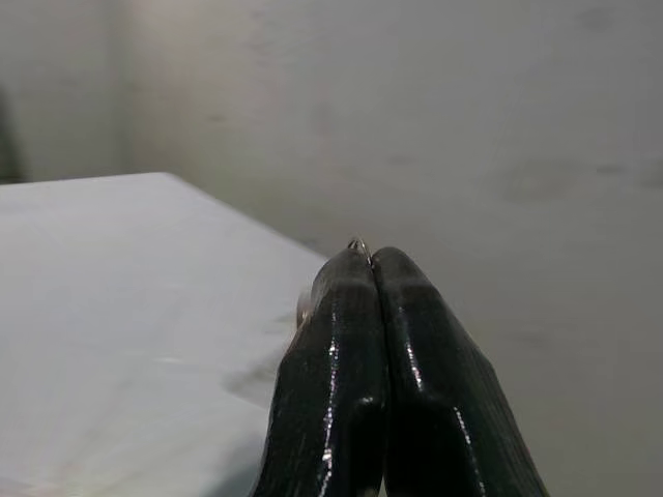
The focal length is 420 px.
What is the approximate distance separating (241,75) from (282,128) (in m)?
0.165

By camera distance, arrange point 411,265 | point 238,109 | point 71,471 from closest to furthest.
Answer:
1. point 411,265
2. point 71,471
3. point 238,109

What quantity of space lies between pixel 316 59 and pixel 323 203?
0.258 m

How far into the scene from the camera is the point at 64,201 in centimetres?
80.7

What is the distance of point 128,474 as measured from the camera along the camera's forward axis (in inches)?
8.91

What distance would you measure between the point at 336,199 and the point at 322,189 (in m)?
0.032

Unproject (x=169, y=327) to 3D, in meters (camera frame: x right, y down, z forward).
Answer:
(-0.134, 0.071, 0.362)

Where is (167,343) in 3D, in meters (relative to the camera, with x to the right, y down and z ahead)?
(-0.127, 0.079, 0.340)

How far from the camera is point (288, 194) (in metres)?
0.848

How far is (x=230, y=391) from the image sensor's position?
288 millimetres

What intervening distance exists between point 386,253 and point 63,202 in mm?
877

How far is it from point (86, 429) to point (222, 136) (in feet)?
2.692

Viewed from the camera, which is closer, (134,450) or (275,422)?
(275,422)

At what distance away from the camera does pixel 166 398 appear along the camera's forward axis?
0.921 ft

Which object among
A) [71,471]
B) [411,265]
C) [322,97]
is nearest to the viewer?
[411,265]

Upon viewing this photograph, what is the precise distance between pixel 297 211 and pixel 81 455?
0.635 m

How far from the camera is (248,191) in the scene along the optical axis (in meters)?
0.941

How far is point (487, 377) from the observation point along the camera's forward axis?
0.207ft

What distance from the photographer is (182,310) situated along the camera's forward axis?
0.391 metres

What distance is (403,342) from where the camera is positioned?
6.5 cm

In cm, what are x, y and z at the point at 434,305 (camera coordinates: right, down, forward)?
(1.8, 1.0, 7.0)

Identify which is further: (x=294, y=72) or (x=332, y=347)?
(x=294, y=72)

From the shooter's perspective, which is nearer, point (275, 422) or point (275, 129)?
point (275, 422)
